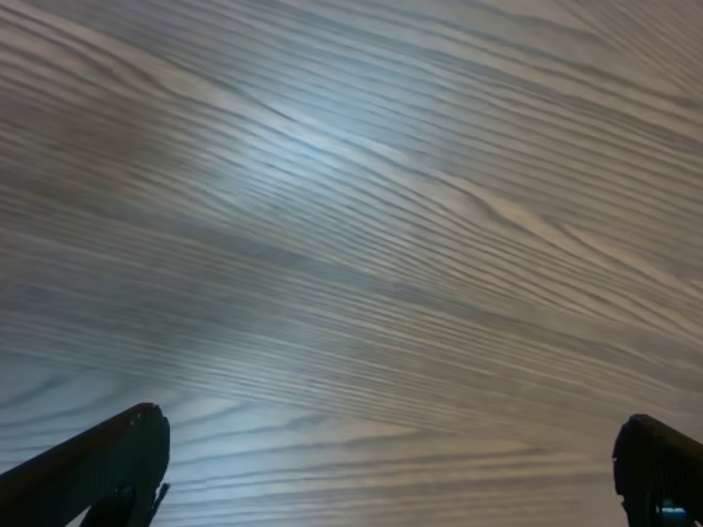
What's the z-distance of point (x=542, y=352) from the camera? In cm, please. Use a full sentence.
Point (x=542, y=352) is at a depth of 33.4 cm.
What's the z-distance of point (x=476, y=60) from the camera? In cm, please. Use a full sentence.
Point (x=476, y=60) is at a depth of 27.3 cm.
What's the z-distance of point (x=456, y=461) from the camera? In cm, please. Use a full sentence.
Point (x=456, y=461) is at a depth of 33.3 cm.
What's the z-distance of point (x=62, y=125) from the camera? In cm, please. Use a full sentence.
Point (x=62, y=125) is at a depth of 22.7 cm.
What's the z-distance of point (x=397, y=417) from the camera? In cm, please. Use a full sentence.
Point (x=397, y=417) is at a depth of 31.2 cm.
